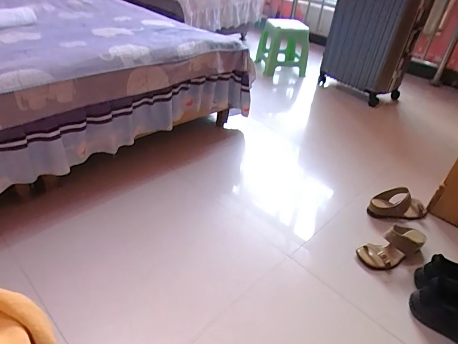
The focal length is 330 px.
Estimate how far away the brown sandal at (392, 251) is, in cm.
103.8
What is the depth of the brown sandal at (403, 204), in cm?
119.8
